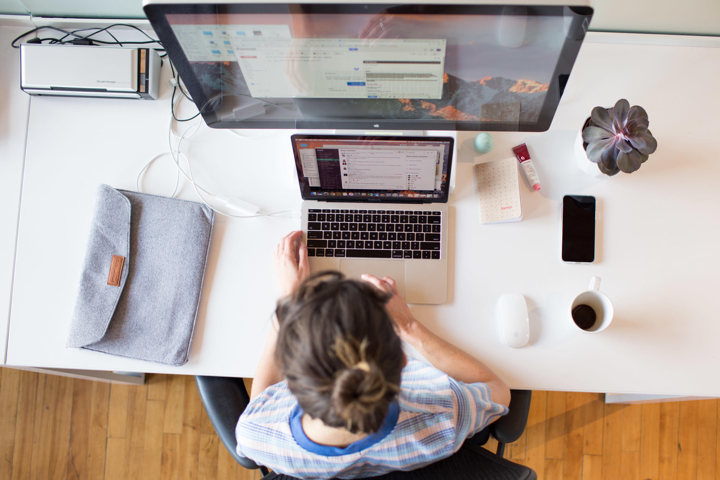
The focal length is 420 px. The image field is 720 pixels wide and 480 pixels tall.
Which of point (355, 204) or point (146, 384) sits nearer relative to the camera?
point (355, 204)

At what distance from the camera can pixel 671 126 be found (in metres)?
1.03

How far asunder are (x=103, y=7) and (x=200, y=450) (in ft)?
4.89

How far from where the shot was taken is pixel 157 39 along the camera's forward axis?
1.14m

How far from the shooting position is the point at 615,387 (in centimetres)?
95

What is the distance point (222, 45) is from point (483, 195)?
65 centimetres

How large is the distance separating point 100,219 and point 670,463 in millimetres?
2055

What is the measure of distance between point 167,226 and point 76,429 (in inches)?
45.6

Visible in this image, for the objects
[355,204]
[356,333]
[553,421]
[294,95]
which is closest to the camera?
[356,333]

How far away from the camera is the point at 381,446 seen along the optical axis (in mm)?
743

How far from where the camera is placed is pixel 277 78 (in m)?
0.75

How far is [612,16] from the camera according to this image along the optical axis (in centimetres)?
102

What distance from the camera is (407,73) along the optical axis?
726 millimetres

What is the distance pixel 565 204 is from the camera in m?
1.00

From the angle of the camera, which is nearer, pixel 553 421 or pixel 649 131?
pixel 649 131

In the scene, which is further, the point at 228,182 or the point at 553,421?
the point at 553,421

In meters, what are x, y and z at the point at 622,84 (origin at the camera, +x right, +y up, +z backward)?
(0.65, 0.39, -1.04)

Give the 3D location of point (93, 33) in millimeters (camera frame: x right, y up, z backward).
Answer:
(-689, 534, -1091)

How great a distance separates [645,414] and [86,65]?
2107 millimetres

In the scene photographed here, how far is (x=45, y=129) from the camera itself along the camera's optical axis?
1069 mm

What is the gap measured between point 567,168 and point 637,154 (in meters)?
0.15

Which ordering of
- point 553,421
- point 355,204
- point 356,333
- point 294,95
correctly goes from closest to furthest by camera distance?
point 356,333 < point 294,95 < point 355,204 < point 553,421

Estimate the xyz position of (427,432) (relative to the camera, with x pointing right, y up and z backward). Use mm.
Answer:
(123, -353, -770)
